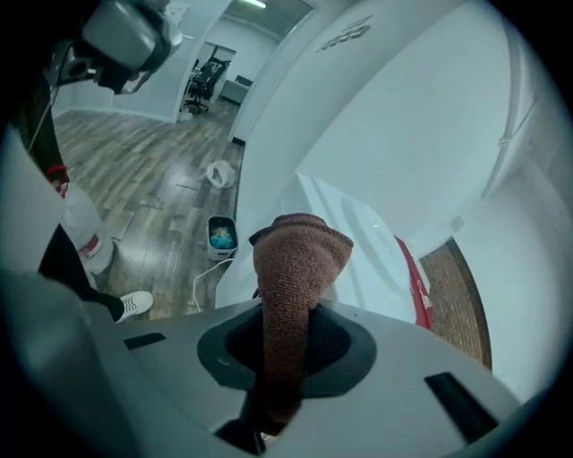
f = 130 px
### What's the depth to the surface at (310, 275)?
Depth: 8.1 cm.

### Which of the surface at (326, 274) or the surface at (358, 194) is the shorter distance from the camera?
Closer: the surface at (326, 274)

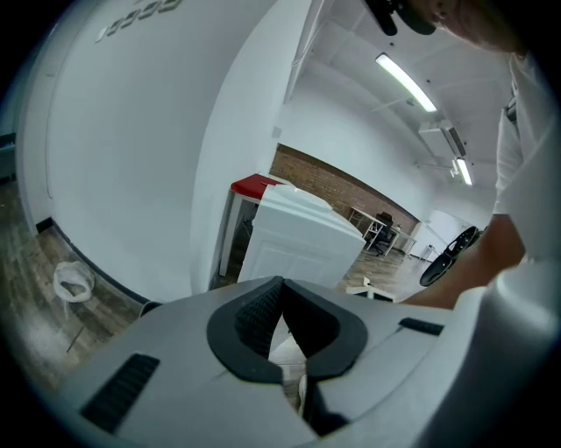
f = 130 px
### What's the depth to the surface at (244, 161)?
Depth: 81.3 cm.

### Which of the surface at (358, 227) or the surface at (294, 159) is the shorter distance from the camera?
Closer: the surface at (294, 159)

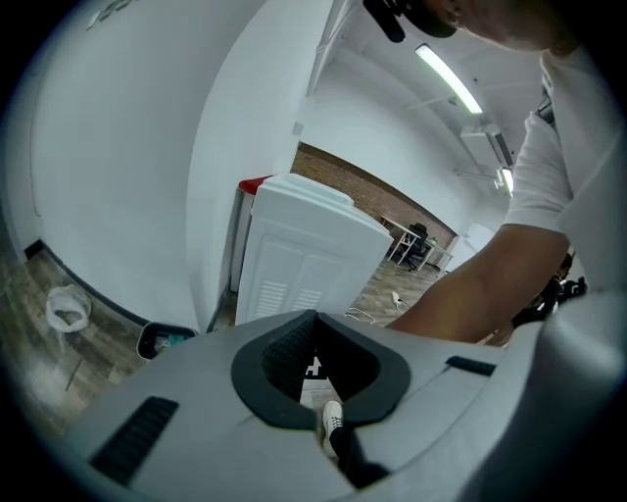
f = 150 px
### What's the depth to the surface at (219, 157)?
Depth: 35.6 cm.

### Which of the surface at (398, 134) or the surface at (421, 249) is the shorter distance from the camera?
Closer: the surface at (398, 134)

